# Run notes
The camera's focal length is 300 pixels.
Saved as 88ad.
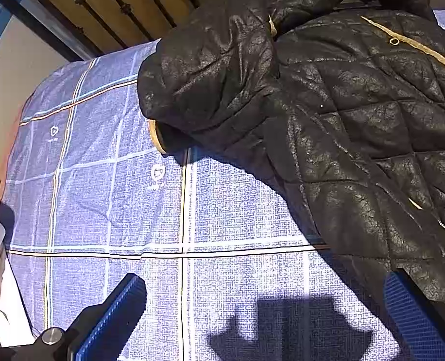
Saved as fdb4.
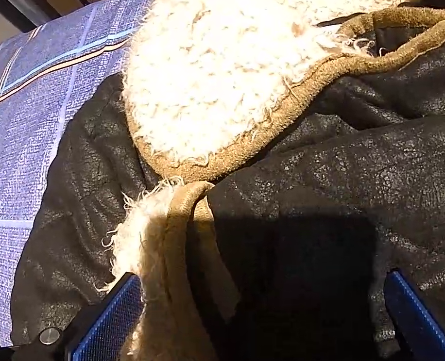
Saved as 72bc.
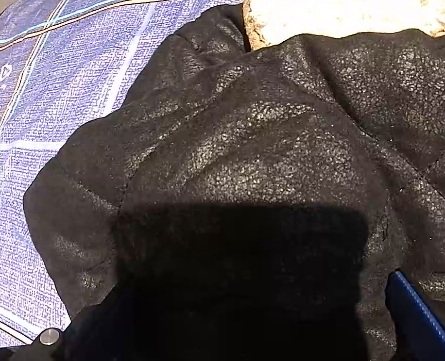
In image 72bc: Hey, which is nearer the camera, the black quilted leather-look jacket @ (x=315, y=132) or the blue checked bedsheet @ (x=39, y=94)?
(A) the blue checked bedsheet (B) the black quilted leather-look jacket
B
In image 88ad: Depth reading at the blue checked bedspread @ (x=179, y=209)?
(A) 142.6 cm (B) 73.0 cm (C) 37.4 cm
C
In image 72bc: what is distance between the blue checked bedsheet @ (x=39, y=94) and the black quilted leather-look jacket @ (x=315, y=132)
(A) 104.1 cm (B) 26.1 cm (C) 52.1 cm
B
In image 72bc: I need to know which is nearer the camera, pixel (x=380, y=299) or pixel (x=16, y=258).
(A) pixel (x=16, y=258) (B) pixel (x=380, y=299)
B
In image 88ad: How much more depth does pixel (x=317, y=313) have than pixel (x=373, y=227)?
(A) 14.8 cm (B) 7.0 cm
B
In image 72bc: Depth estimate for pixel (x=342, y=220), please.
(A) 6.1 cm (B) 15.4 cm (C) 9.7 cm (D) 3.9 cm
C
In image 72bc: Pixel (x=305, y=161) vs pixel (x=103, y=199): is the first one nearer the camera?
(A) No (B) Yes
B
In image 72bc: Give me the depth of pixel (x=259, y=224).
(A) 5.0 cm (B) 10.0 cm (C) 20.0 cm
B
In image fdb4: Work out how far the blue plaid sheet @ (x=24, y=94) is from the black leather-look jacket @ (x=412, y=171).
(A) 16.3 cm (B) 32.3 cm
B
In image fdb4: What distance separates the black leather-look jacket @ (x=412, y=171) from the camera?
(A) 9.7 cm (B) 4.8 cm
A
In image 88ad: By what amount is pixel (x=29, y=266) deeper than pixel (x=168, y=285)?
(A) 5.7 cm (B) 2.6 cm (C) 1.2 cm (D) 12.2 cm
D
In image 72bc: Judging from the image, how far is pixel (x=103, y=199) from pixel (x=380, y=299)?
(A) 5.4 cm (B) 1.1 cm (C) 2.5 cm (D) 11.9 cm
D
